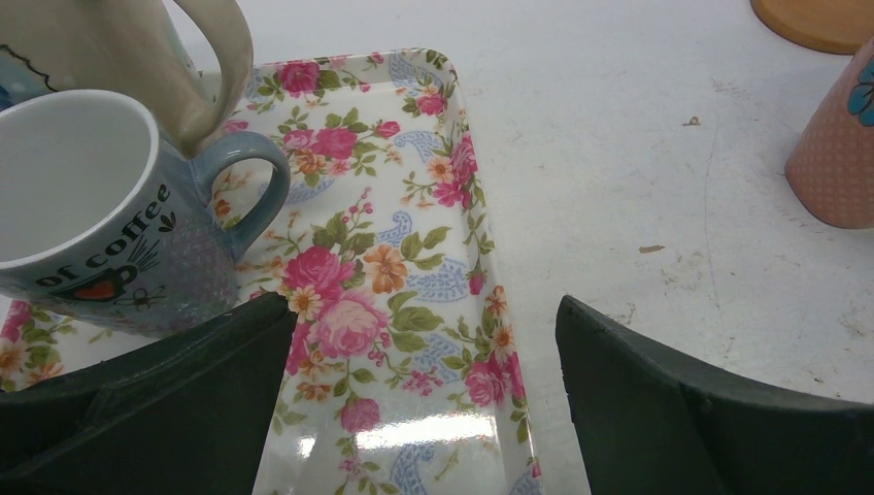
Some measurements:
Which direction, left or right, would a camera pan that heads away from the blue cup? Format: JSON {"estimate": "right"}
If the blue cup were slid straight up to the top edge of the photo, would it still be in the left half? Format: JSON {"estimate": "yes"}
